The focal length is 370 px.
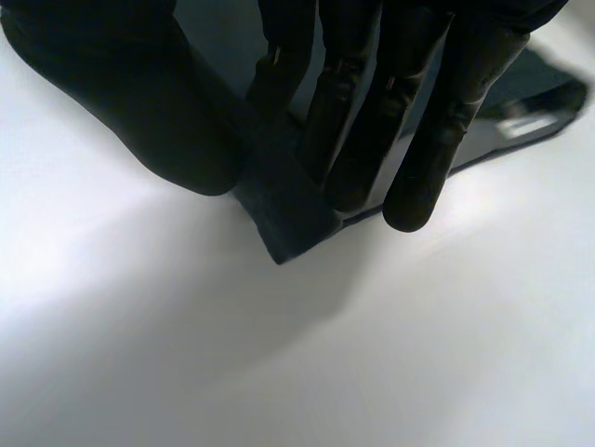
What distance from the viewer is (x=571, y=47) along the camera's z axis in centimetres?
54.0

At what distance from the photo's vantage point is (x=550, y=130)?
0.387m
